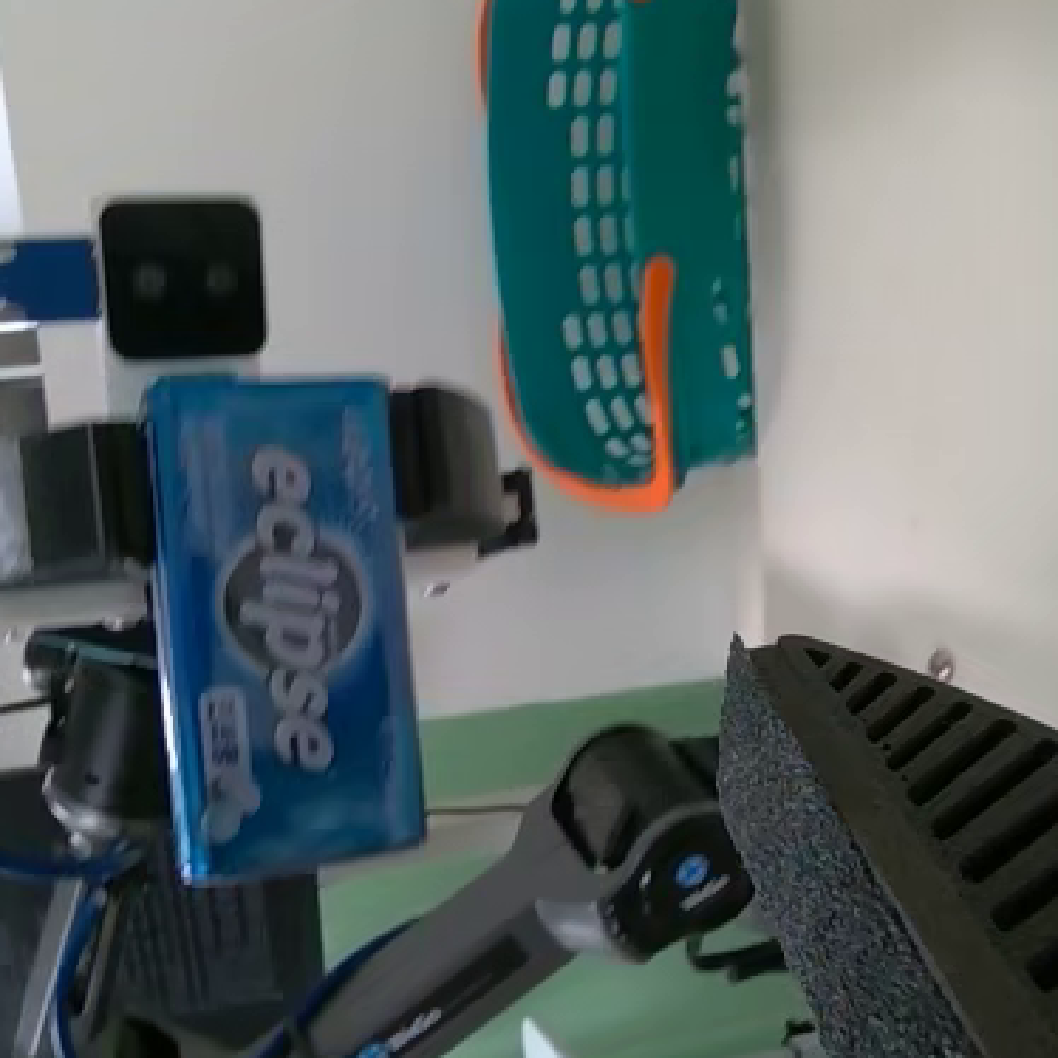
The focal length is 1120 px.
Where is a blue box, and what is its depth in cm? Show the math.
Pixel: (278, 516)
Opposite edges: (262, 382), (303, 870)
Apparent size = sqrt((303 - 262)^2 + (870 - 382)^2) = 490 px
Actual size ≈ 7.6 cm
Distance from the camera = focal length * actual size / apparent size = 1120 * 7.6 / 490 = 17.4 cm
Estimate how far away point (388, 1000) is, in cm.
49.8
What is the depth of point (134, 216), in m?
0.27
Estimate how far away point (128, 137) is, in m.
0.79
